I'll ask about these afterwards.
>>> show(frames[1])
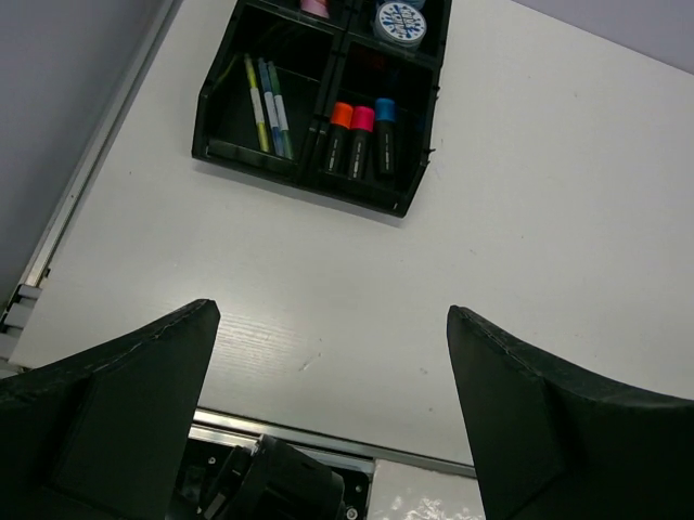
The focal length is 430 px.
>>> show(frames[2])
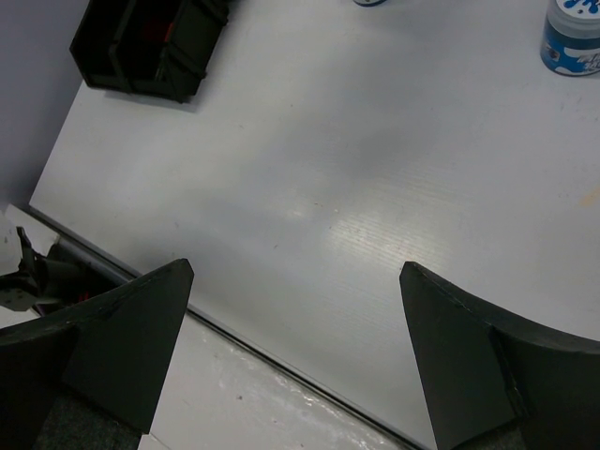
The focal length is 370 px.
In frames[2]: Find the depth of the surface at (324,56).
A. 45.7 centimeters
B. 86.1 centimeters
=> A. 45.7 centimeters
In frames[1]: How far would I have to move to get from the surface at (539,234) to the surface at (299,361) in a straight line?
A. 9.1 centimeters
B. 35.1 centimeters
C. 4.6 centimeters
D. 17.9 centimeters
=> B. 35.1 centimeters
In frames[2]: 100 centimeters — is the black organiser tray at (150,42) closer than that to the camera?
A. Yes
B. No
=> A. Yes
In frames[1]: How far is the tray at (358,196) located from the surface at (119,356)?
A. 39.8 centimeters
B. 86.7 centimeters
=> A. 39.8 centimeters
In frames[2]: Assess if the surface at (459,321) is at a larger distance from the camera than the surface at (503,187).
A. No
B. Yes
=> A. No
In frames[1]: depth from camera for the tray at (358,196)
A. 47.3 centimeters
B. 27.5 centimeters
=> A. 47.3 centimeters
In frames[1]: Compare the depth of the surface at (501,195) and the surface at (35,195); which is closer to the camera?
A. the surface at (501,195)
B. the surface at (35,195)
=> B. the surface at (35,195)
